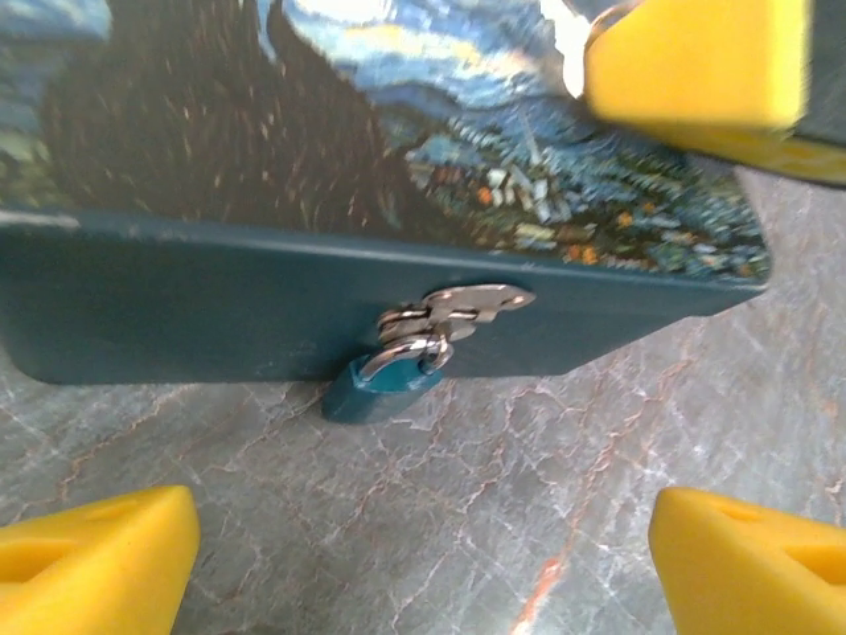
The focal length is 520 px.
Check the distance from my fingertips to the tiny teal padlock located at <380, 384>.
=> Roughly 3.8 centimeters.
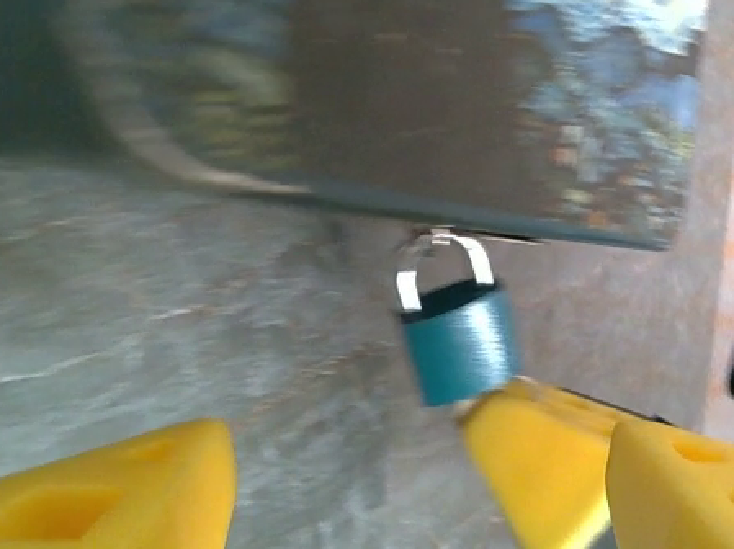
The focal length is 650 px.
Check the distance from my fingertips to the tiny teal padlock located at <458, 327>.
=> Roughly 4.8 centimeters.
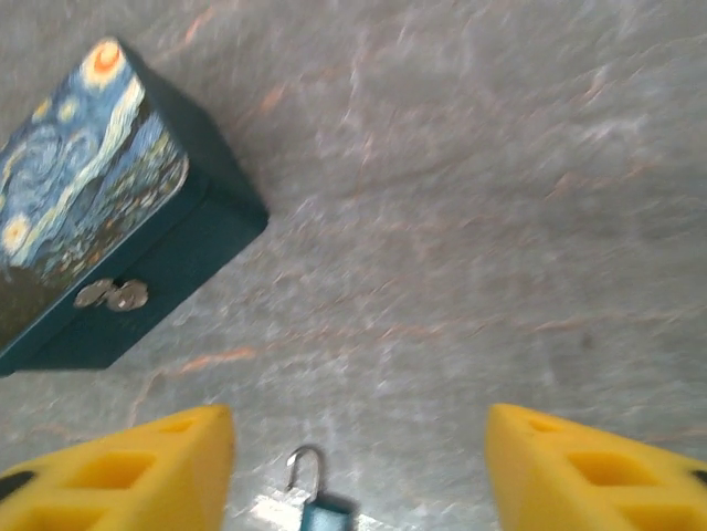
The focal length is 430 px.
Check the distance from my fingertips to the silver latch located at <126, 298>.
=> Roughly 19.8 centimeters.
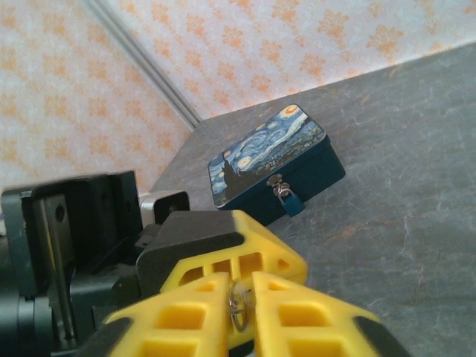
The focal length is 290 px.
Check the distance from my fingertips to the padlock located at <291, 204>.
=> Roughly 30.5 centimeters.
